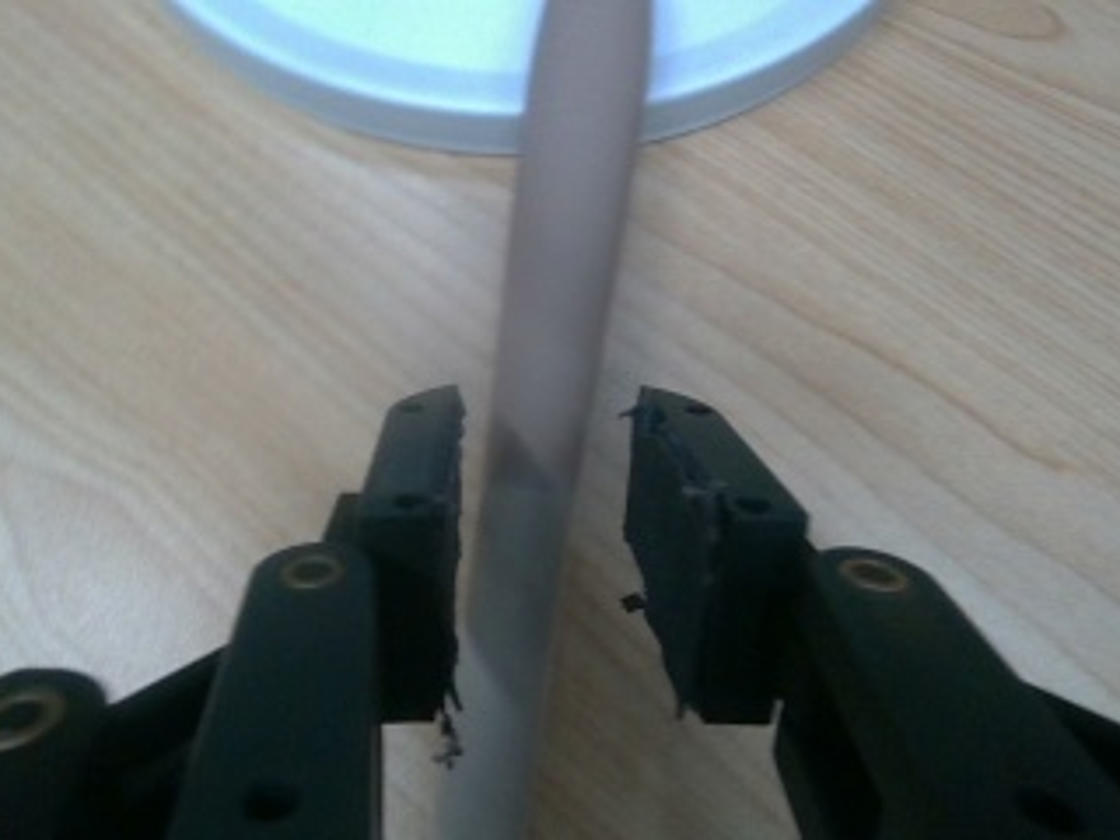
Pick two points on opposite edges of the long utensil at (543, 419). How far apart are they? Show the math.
True size: about 1.5 cm
Edges: (492, 412), (586, 425)
Apparent size = sqrt((586 - 492)^2 + (425 - 412)^2) = 95 px
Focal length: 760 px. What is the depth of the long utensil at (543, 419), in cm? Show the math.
Distance from the camera = focal length * true size / apparent size = 760 * 1.5 / 95 = 12.0 cm
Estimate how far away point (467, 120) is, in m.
0.154
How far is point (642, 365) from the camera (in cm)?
14.7
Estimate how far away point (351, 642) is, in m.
0.061
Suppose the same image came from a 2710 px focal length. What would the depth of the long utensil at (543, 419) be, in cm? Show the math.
Distance from the camera = focal length * true size / apparent size = 2710 * 1.5 / 95 = 42.8 cm
